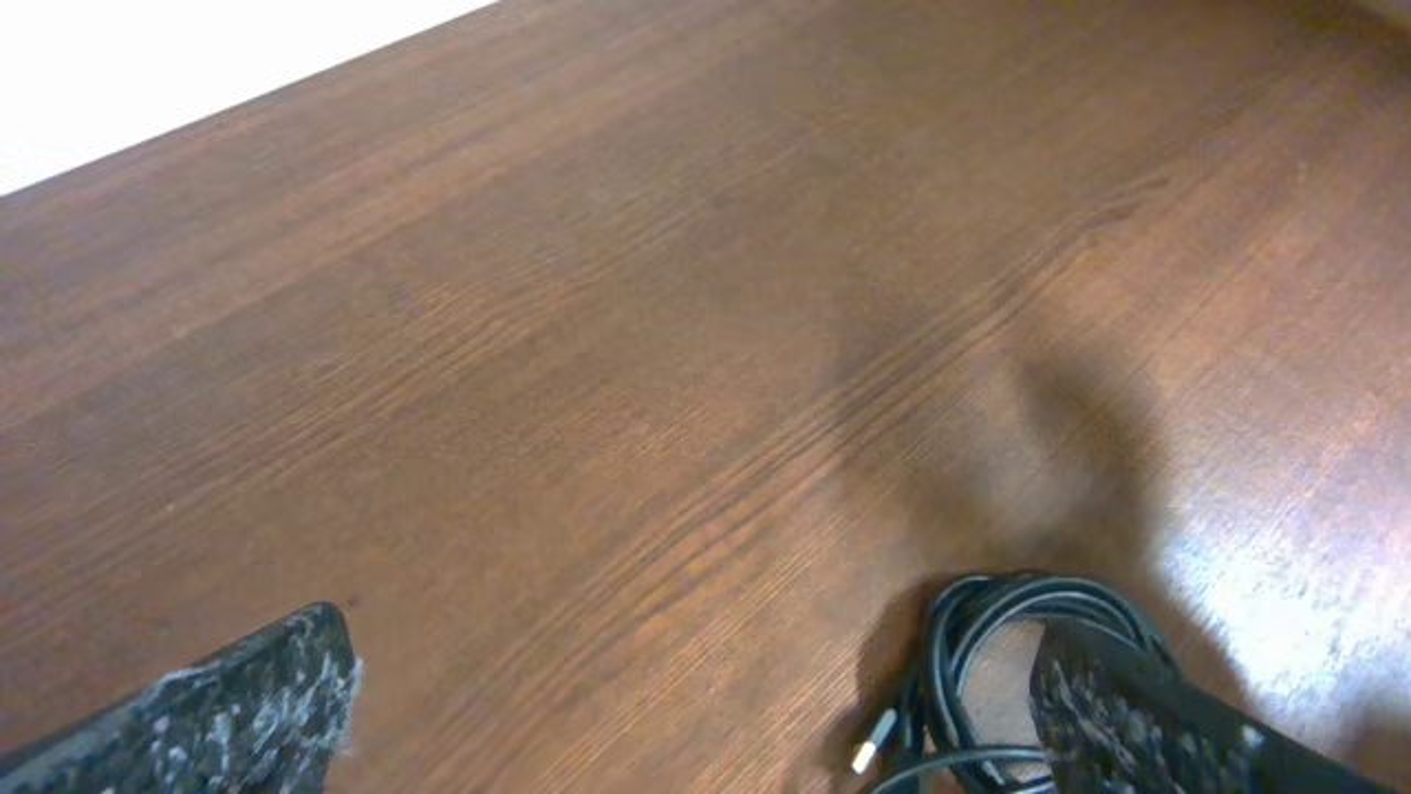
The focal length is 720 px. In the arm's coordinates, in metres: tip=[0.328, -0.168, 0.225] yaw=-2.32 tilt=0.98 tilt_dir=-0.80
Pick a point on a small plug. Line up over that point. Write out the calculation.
Small plug: at (885, 724)
Going straight down, the gripper lands at: (660, 759)
Gap right in the image ~ 0.096 m
Gap up in the image ~ 0.014 m
Image right, in the arm's axes = (cos(yaw), sin(yaw)) = (cos(-2.32), sin(-2.32)) = (-0.681, -0.732)
Image up, in the arm's axes = (-sin(yaw), cos(yaw)) = (0.732, -0.681)
Move = gap right * image right + gap up * image up = 0.096 * (-0.681, -0.732) + 0.014 * (0.732, -0.681) = (-0.055, -0.080) m
New position = tip + move = (0.328, -0.168) + (-0.055, -0.080) = (0.273, -0.248) m
Distance to move = sqrt((-0.055)**2 + (-0.080)**2) = 0.097 m
Lined up before the move (within 0.02 m)? 0.097 >= 0.02, so no
